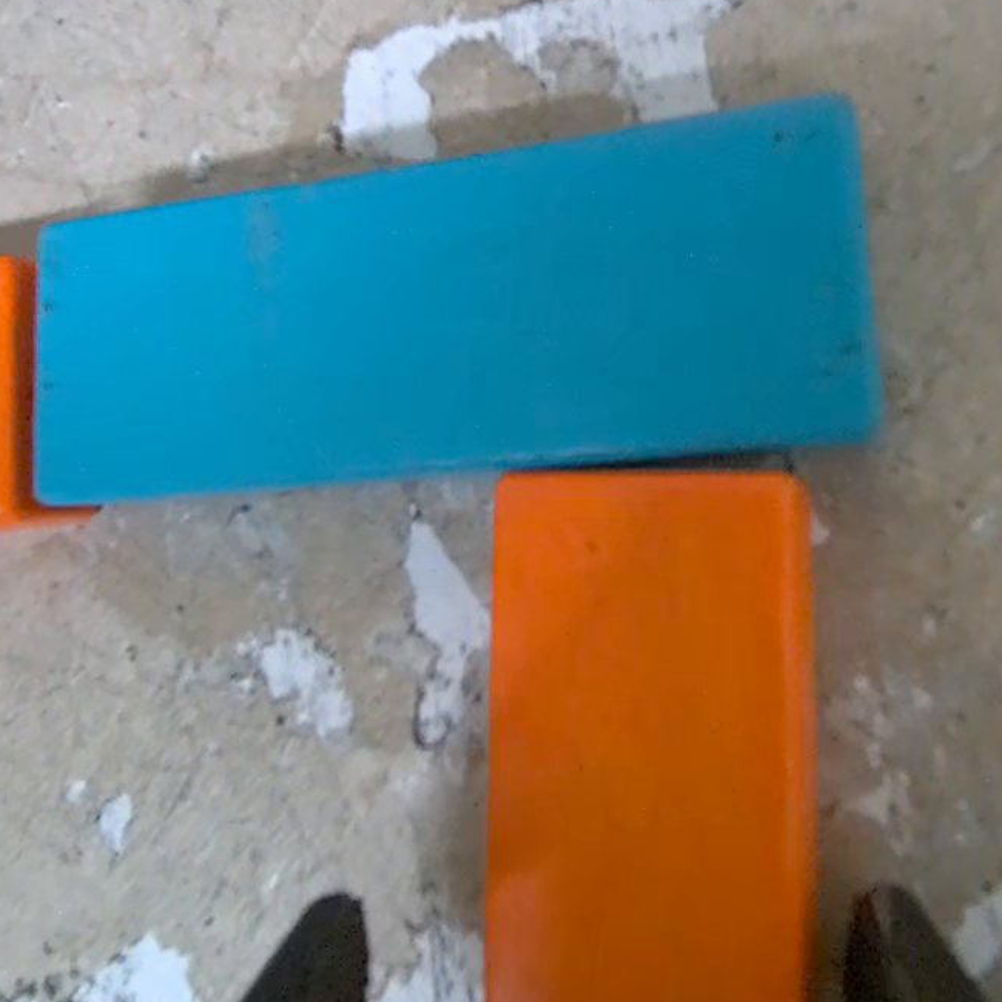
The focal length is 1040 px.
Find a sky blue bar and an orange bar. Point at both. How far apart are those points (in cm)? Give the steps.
Sky blue bar: at (583, 302), depth ≈ 9.8 cm
Orange bar: at (655, 572), depth ≈ 9.2 cm
Gap in the image plane ≈ 2.3 cm
Depth gap = 9.8 - 9.2 = 0.6 cm
Straight-line distance = sqrt(gap in the image plane^2 + depth gap^2) = sqrt(2.3^2 + 0.6^2) = 2.4 cm
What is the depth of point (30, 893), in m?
0.125
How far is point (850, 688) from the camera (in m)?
0.102
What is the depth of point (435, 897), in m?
0.111
